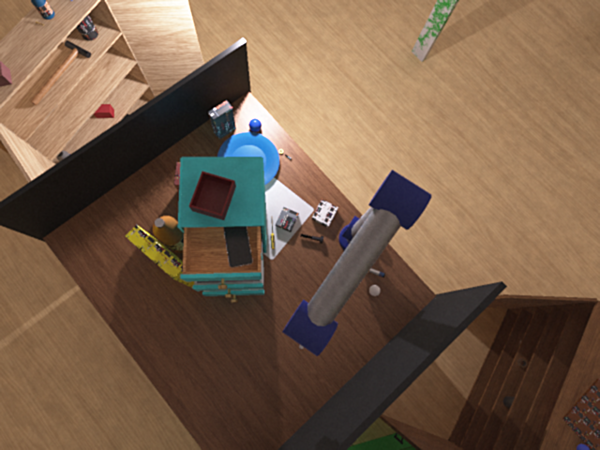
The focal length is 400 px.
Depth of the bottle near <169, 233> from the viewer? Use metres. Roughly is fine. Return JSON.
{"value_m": 1.3}

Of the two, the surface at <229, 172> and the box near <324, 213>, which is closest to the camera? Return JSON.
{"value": "surface at <229, 172>"}

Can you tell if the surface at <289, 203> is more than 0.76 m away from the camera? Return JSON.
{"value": true}

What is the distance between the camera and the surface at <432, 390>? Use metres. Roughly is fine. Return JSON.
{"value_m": 2.2}

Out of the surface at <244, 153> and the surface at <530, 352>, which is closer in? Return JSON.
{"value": "surface at <244, 153>"}

